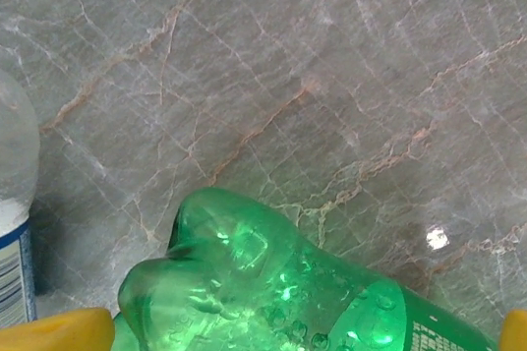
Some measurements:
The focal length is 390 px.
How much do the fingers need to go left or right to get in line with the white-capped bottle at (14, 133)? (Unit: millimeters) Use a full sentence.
Measured left/right from the fingertips, the white-capped bottle at (14, 133) sits 95 mm left.
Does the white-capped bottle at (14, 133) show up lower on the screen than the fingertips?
No.
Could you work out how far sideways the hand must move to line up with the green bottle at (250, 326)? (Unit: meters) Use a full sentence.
Relative to the jaws, the side-to-side position of the green bottle at (250, 326) is 0.014 m left.
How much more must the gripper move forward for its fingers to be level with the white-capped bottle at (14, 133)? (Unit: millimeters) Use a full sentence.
For the fingertips to be even with the white-capped bottle at (14, 133), the arm must advance 49 mm.
